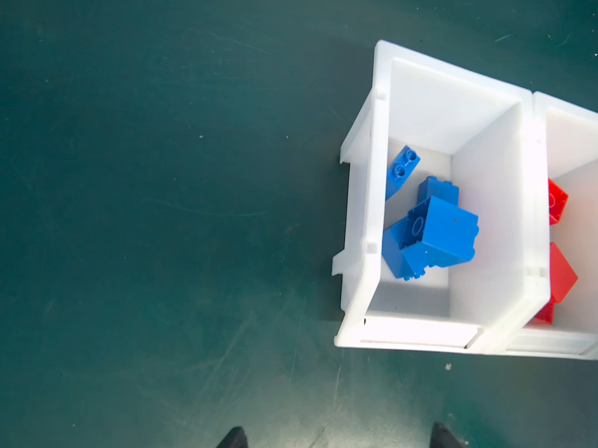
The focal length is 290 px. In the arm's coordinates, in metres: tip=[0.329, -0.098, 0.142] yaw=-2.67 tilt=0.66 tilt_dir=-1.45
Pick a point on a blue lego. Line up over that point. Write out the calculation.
Blue lego: at (431, 187)
Where the gripper would land: (289, 356)
Error right in the image ≈ 0.114 m
Error up in the image ≈ 0.127 m
Image right, in the arm's axes = (cos(yaw), sin(yaw)) = (cos(-2.67), sin(-2.67)) = (-0.891, -0.454)
Image up, in the arm's axes = (-sin(yaw), cos(yaw)) = (0.454, -0.891)
Move = error right × image right + error up × image up = 0.114 × (-0.891, -0.454) + 0.127 × (0.454, -0.891) = (-0.044, -0.165) m
Target = tip + move = (0.329, -0.098) + (-0.044, -0.165) = (0.285, -0.263) m
Distance to move = √((-0.044)² + (-0.165)²) = 0.171 m
Lined up before moving (within 0.02 m)? 0.171 ≥ 0.02, so no
